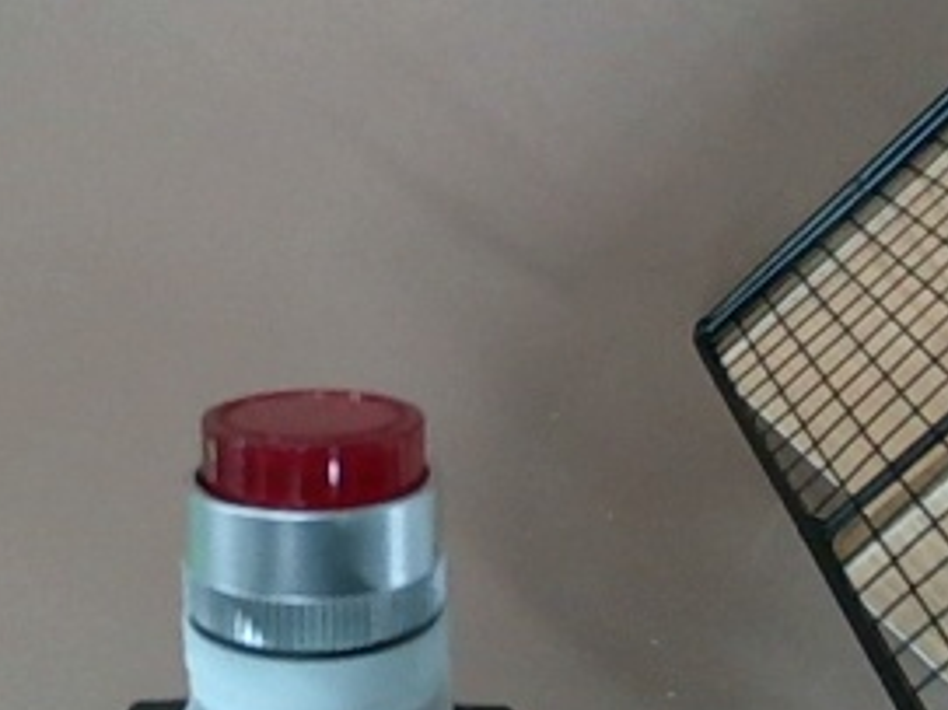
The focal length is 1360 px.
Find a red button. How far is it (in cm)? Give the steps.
Location: (302, 452)
Edges: (204, 449), (425, 449)
Size in pixels = 425 - 204 = 221 px
Physical size ≈ 2.3 cm
Distance = focal length * physical size / size in pixels = 1360 * 2.3 / 221 = 14.2 cm
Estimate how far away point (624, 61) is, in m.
0.453
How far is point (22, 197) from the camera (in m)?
0.474
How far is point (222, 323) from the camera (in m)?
0.486
